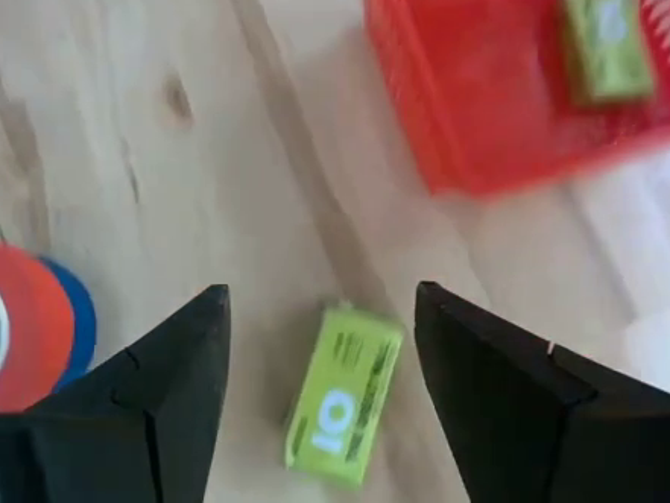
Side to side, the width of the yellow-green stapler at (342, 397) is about 3 centimetres.
